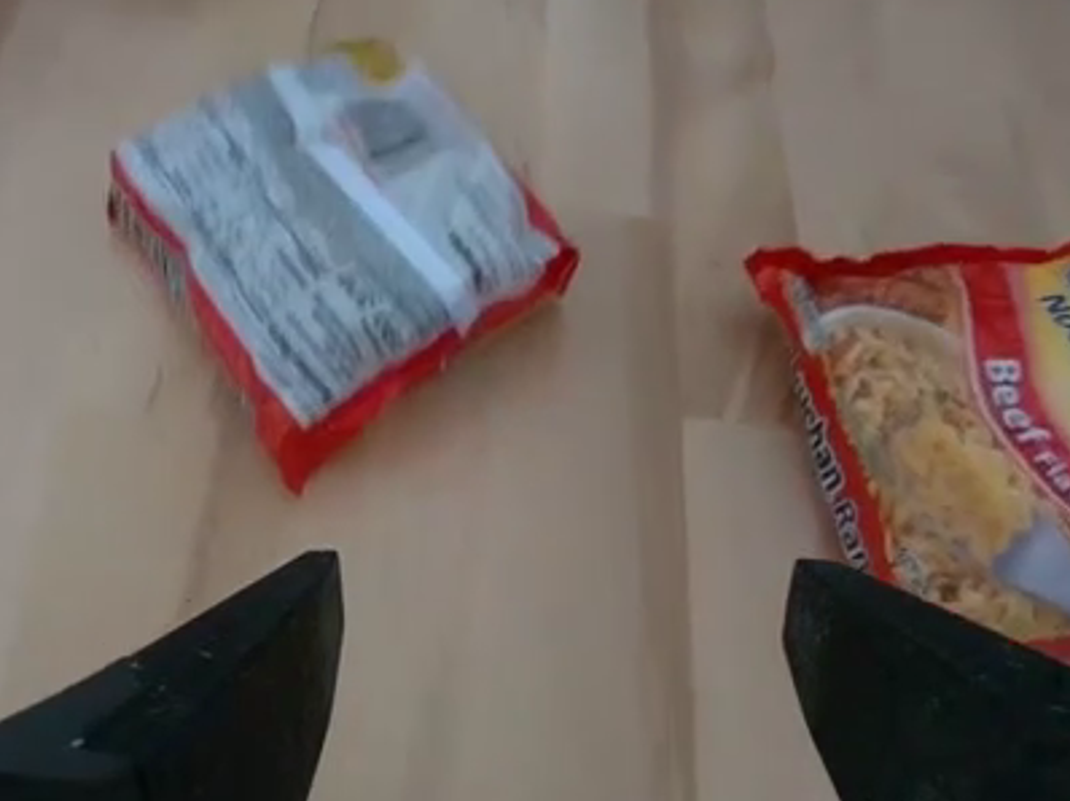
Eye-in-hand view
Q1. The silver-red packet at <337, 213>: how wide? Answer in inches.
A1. ~4.1 inches.

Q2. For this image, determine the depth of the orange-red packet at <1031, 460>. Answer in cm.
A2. ~22.5 centimetres.

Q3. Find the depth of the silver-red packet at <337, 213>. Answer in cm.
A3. ~25.1 centimetres.

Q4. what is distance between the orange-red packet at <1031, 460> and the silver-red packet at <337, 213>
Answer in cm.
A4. ~20.0 centimetres.

